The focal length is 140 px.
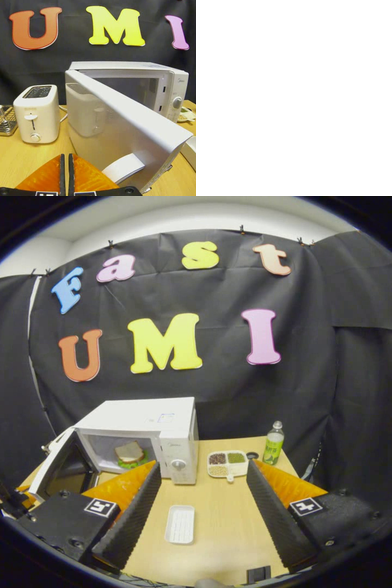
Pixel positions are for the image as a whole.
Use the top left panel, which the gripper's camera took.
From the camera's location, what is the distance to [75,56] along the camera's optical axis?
2.286 feet

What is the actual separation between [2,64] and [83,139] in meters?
0.66

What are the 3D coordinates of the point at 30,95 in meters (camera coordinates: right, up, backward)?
(-0.196, 0.008, -0.365)

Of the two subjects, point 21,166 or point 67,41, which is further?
point 67,41

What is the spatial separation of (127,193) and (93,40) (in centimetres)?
75.7

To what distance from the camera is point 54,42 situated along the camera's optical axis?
642mm

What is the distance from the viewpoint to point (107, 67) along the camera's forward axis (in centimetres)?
36.2

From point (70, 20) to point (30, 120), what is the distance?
2.065ft

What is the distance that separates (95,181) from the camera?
0.09 metres

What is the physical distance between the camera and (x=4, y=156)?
286mm

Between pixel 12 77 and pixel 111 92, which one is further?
pixel 12 77

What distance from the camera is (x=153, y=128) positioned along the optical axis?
105 millimetres

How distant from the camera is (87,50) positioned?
27.57 inches

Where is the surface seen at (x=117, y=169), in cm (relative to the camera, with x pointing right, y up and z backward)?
(2.2, -7.4, -10.9)

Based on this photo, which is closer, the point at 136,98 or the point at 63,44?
the point at 136,98

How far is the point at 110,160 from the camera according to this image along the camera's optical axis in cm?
16.2

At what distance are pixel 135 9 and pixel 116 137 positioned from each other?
89.0 cm

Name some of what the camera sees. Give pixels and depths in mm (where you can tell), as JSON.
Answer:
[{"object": "small wire basket", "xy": [3, 120]}, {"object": "white toaster", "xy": [37, 112], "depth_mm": 328}, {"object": "open microwave door", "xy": [126, 129], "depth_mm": 130}]
